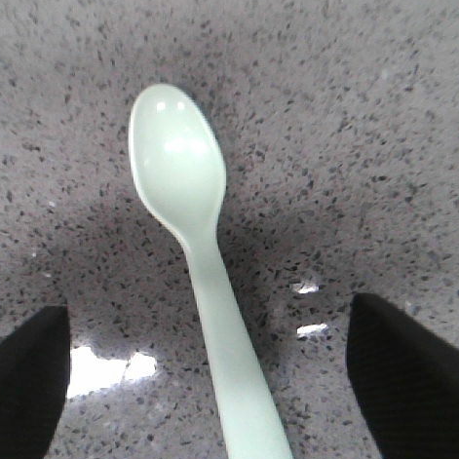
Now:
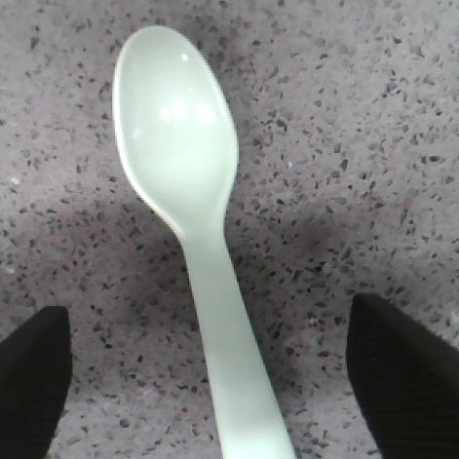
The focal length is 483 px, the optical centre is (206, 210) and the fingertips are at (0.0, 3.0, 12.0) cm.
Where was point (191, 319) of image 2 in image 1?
[193, 313]
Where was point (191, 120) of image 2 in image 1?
[188, 153]
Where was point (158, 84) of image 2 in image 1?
[162, 126]
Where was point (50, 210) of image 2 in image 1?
[79, 226]
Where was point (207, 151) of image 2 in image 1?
[201, 176]
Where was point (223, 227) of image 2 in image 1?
[216, 238]
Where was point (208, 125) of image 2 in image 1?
[201, 156]
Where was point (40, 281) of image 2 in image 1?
[71, 283]
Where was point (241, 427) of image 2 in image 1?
[238, 408]
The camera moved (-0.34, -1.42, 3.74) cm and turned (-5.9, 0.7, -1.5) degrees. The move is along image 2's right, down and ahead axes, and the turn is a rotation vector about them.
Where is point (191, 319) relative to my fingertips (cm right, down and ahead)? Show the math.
Same point in image 1: (193, 313)
Lens distortion: small
Corrected for the turn = (193, 313) rotated by (5.9, -0.7, 1.5) degrees = (185, 262)
Parallax in y = 262 - 319 = -57 px
Pixels from centre = 262 - 210 = 52 px
Depth = (focal length × move down - pixels from centre × move ahead) / parallax = (483 × (-1.42) - 52 × 3.74) / (-57) = (-685.86 - 194.48) / (-57) = -880.34 / (-57) = 15.4 cm
Right of the camera = (x - centre x) × depth / focal length = (191 - 206) × 15.4 / 483 = -0.5 cm
Down from the camera = (y - centre y) × depth / focal length = (319 - 210) × 15.4 / 483 = 3.5 cm
Offset = (right, down, depth) - fingertips = (-0.5, 3.5, 15.4) - (0.0, 3.0, 12.0) = (-0.5, 0.5, 3.4) cm
Would the fingertips close on that exact spot? no
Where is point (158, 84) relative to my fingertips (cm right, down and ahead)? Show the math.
Same point in image 1: (162, 126)
Lens distortion: small
Corrected for the turn = (162, 126) rotated by (5.9, -0.7, 1.5) degrees = (158, 72)
Parallax in y = 72 - 84 = -12 px
Pixels from centre = 72 - 210 = -138 px
Depth = (focal length × move down - pixels from centre × move ahead) / parallax = (483 × (-1.42) - (-138) × 3.74) / (-12) = (-685.86 - (-516.12)) / (-12) = -169.74 / (-12) = 14.1 cm
Right of the camera = (x - centre x) × depth / focal length = (158 - 206) × 14.1 / 483 = -1.4 cm
Down from the camera = (y - centre y) × depth / focal length = (84 - 210) × 14.1 / 483 = -3.7 cm
Offset = (right, down, depth) - fingertips = (-1.4, -3.7, 14.1) - (0.0, 3.0, 12.0) = (-1.4, -6.7, 2.1) cm
Would the fingertips close on that exact spot? no
